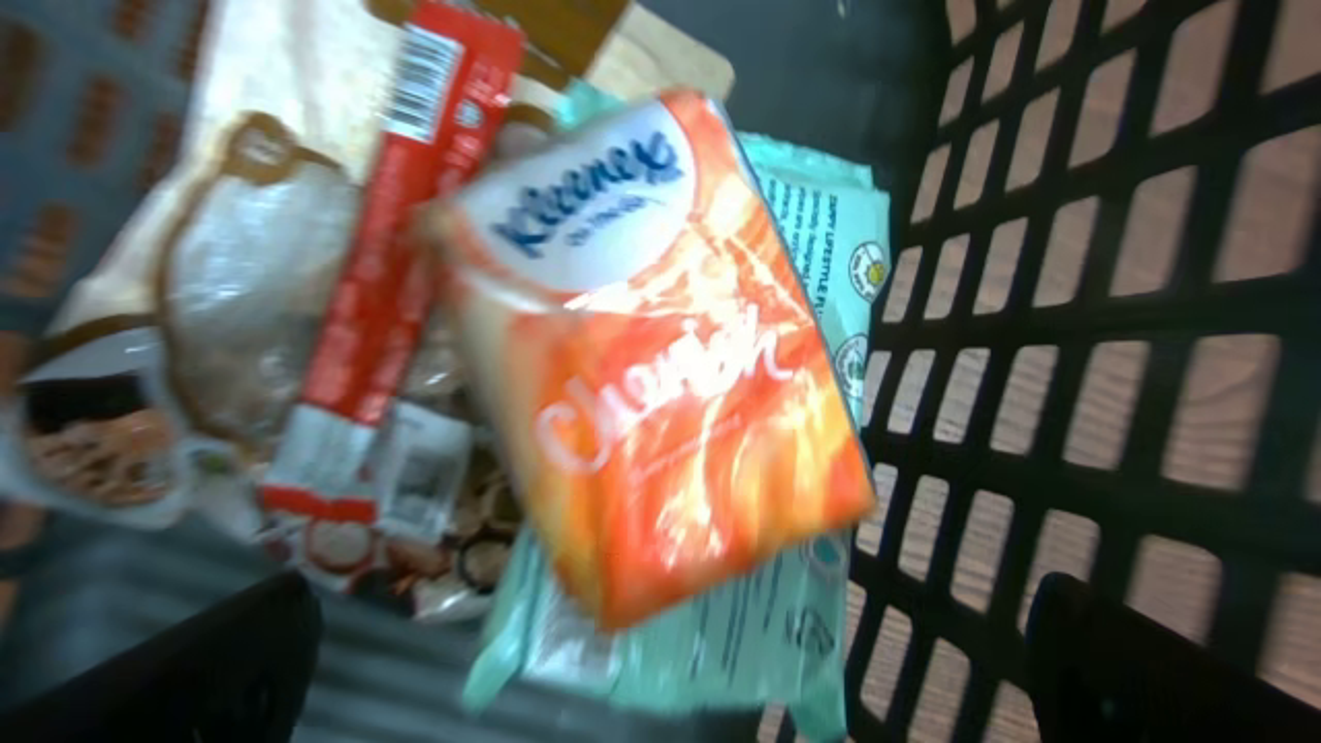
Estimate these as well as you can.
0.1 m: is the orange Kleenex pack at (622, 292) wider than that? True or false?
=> False
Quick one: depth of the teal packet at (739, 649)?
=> It's 14 cm away.
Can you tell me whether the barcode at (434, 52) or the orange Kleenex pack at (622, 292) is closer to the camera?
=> The nearer one is the orange Kleenex pack.
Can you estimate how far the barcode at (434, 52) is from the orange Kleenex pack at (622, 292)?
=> Around 14 cm, point to point.
